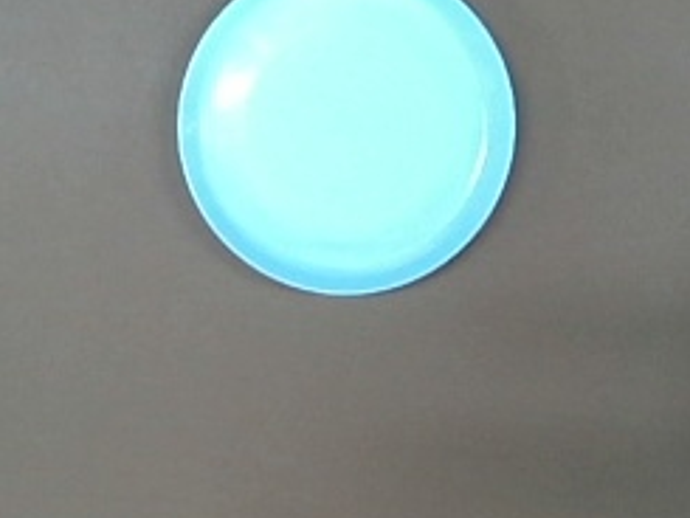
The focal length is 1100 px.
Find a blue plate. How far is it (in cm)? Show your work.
Pixel: (347, 94)
Edges: (178, 126), (513, 126)
Apparent span = 513 - 178 = 335 px
True span ≈ 18.7 cm
Depth = focal length · true span / apparent span = 1100 · 18.7 / 335 = 61.4 cm
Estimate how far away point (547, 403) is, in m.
0.63
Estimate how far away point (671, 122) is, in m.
0.62
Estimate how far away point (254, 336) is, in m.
0.63
